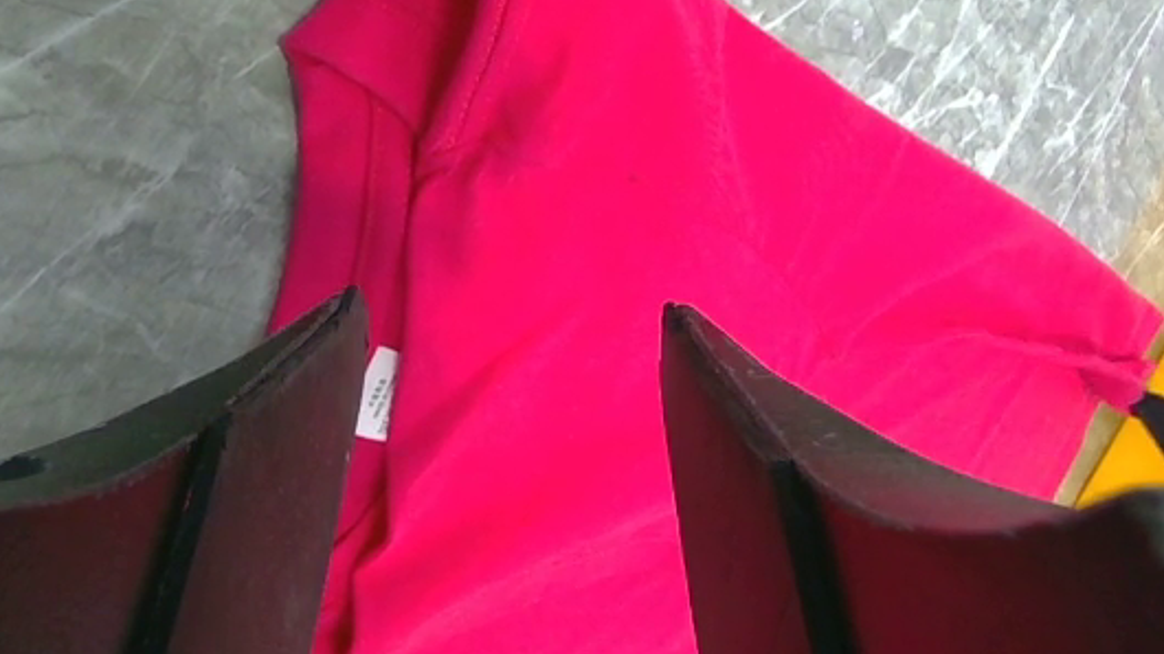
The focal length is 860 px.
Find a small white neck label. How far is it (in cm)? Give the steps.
Location: (385, 354)
Opposite edges: (370, 440), (383, 348)
Size in pixels = √((383 − 370)² + (440 − 348)²) = 93 px
Physical size ≈ 2.5 cm
Distance = focal length × physical size ÷ size in pixels = 860 × 2.5 ÷ 93 = 23.1 cm
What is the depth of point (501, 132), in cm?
21.0
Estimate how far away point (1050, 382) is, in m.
0.541
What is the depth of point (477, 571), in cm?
25.4
